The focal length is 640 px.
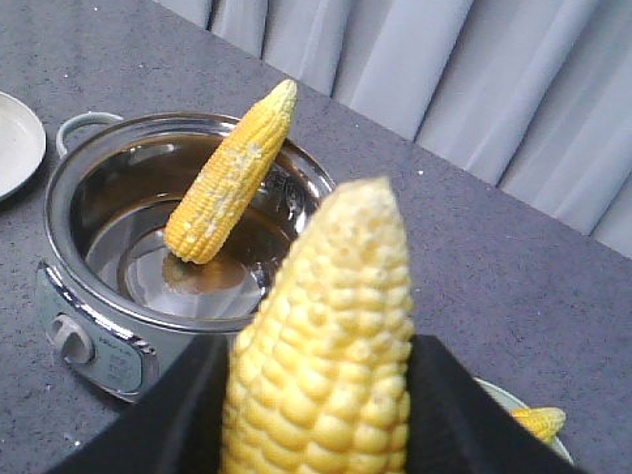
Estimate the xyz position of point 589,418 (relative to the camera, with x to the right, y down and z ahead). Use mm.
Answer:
(261, 174, 620)

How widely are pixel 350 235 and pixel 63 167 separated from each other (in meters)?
0.446

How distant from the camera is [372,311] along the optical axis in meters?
0.107

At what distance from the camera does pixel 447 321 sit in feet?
2.168

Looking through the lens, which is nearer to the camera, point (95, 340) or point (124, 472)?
point (124, 472)

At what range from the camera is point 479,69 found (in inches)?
30.63

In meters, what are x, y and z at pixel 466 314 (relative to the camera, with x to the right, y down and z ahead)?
(0.158, 0.081, 0.674)

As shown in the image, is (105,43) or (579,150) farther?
(105,43)

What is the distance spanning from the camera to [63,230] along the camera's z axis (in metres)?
0.468

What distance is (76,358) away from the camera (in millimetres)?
461

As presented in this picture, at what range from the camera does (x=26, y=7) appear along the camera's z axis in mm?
865

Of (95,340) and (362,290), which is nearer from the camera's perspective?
(362,290)

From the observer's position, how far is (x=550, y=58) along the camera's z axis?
70.1 cm

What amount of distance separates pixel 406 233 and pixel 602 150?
0.807 feet

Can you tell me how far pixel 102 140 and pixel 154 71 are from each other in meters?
0.330

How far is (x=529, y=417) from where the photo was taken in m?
0.544

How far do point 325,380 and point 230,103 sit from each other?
2.469 feet
